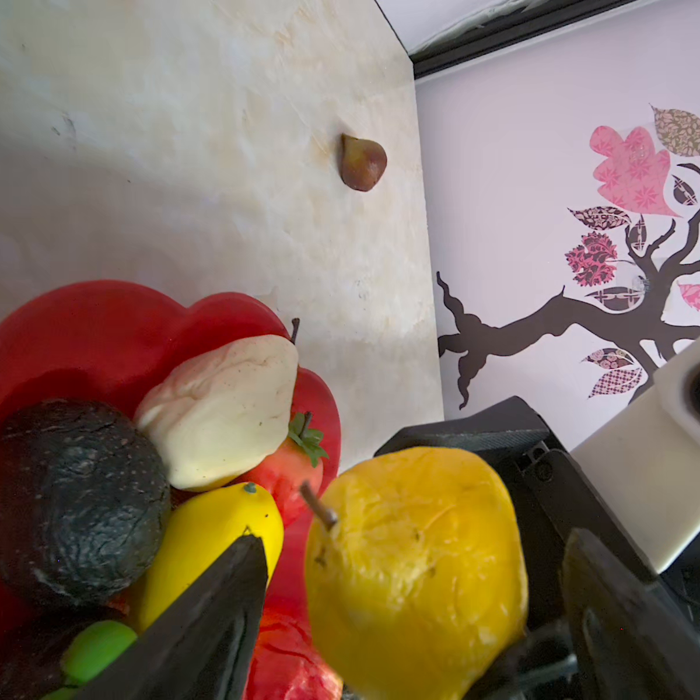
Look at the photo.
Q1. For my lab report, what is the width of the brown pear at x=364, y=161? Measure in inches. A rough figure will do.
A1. 2 in.

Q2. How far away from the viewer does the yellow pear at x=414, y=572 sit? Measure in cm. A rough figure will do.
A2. 8 cm.

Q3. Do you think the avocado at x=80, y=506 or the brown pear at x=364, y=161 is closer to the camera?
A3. The avocado.

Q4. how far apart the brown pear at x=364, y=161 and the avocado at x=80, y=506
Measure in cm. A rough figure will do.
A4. 37 cm.

